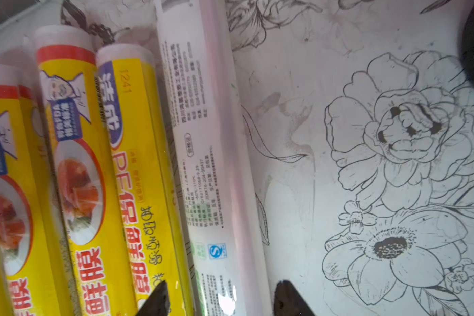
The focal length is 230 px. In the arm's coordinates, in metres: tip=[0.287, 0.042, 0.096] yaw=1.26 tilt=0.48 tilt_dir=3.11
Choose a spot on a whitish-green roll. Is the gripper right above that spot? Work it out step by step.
Whitish-green roll: pixel (206, 143)
Going straight down, the gripper lands at: (235, 254)
Gap right in the image: about -0.017 m
Gap up in the image: about 0.064 m
Image right, in the arm's axes = (cos(yaw), sin(yaw)) = (cos(1.26), sin(1.26)) = (0.306, 0.952)
Image up, in the arm's axes = (-sin(yaw), cos(yaw)) = (-0.952, 0.306)
Move = gap right * image right + gap up * image up = -0.017 * (0.306, 0.952) + 0.064 * (-0.952, 0.306) = (-0.066, 0.003) m
Goal = tip + move = (0.287, 0.042) + (-0.066, 0.003) = (0.221, 0.045) m
Length of the move = sqrt((-0.066)^2 + 0.003^2) = 0.066 m
Lined up (within 0.02 m)? 0.066 >= 0.02, so no
